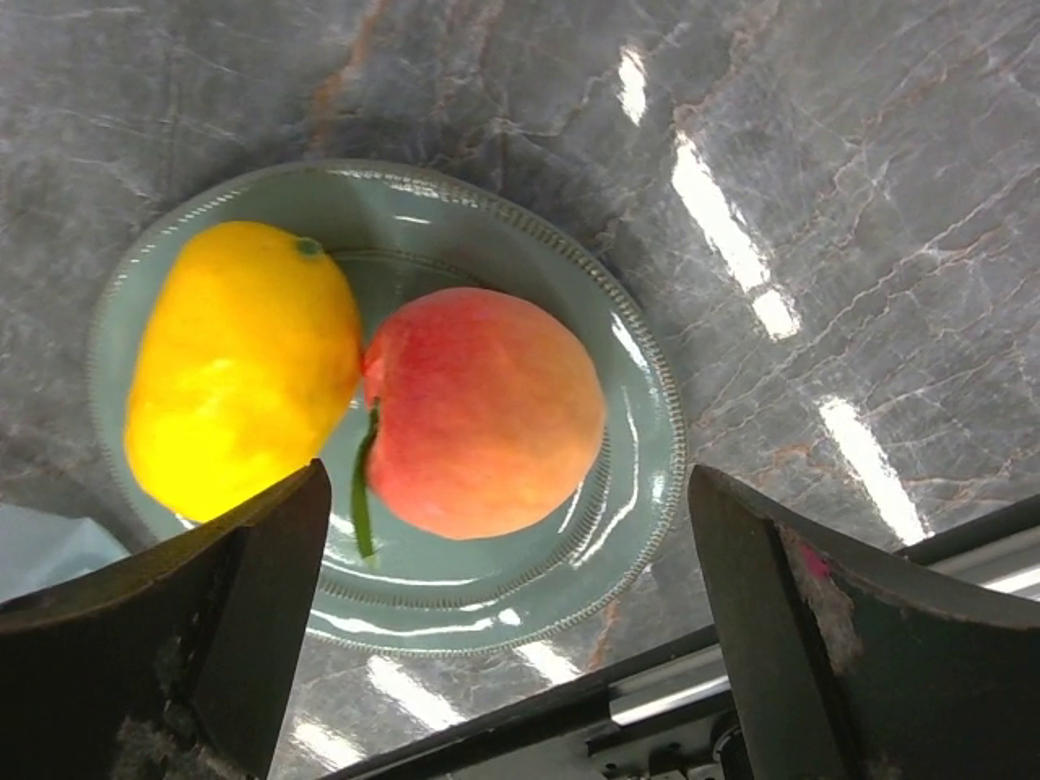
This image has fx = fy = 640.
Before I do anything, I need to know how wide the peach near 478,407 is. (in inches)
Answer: Around 2.5in.
